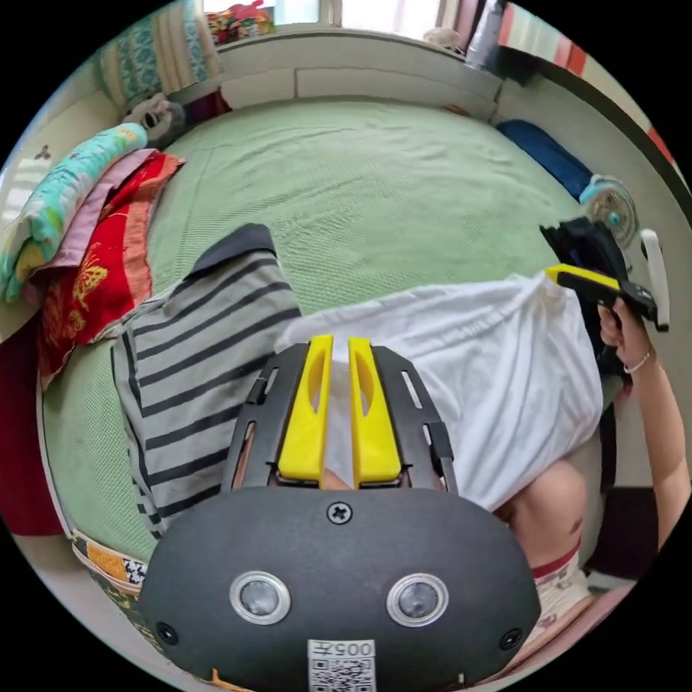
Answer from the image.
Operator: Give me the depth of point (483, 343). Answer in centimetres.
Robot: 33.0
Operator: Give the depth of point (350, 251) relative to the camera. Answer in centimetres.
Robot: 35.5
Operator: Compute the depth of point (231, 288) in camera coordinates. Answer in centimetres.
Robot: 26.3
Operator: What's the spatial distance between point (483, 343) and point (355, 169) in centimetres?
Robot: 50.6
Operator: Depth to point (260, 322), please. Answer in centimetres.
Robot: 24.9
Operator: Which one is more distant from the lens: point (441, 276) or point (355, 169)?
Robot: point (355, 169)
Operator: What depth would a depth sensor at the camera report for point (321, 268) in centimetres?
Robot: 34.1
